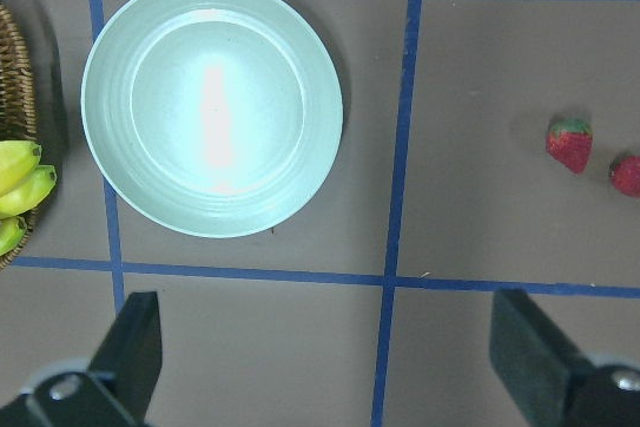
Should the gripper move to the right or to the left in order to pull away from the small red strawberry seen at [571, 136]? left
Across the image, toward the small red strawberry seen at [571, 136], which way does the plate seen at [213, 112] need to go? Left or right? right
